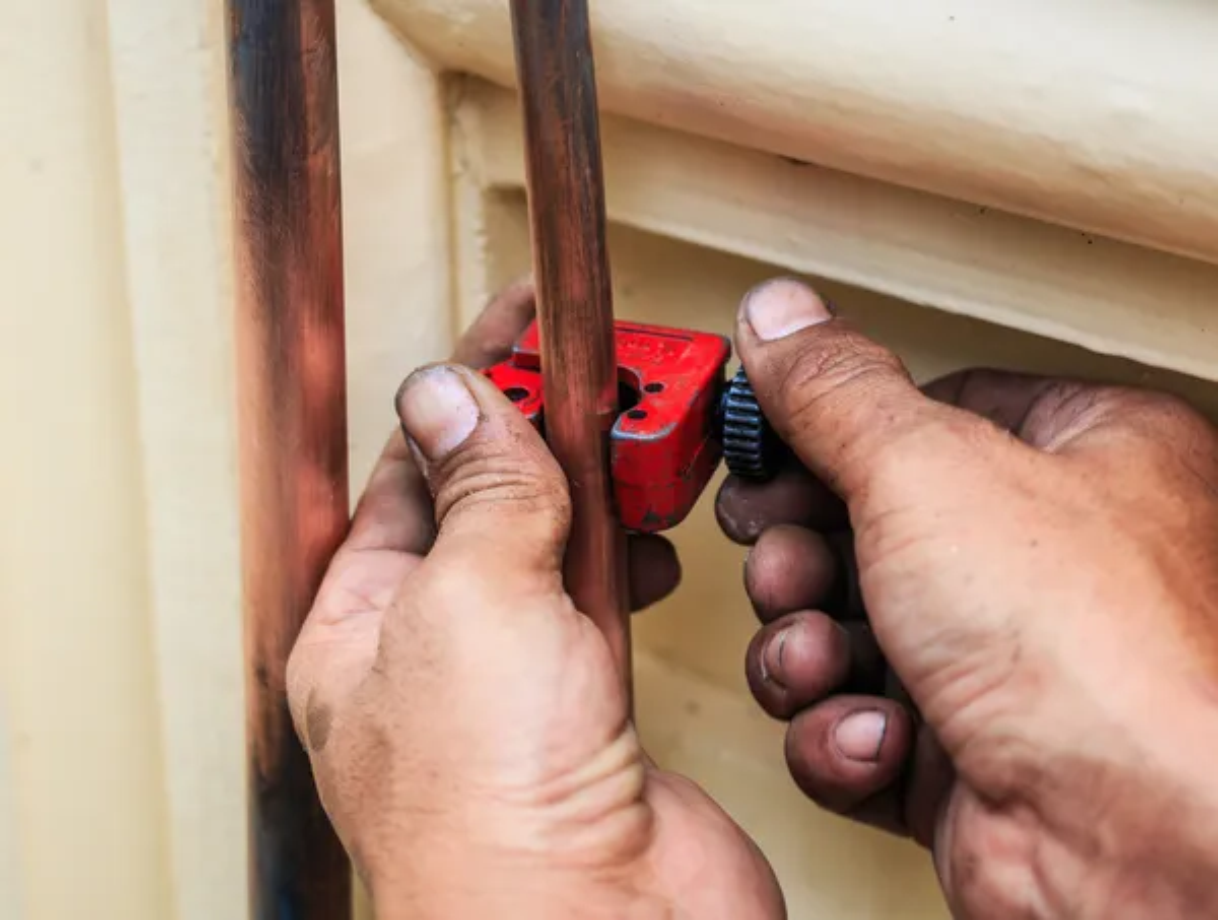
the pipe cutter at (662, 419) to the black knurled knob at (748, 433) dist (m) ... 0.018
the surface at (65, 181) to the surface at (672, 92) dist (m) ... 0.108
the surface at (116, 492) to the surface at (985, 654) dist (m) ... 0.172
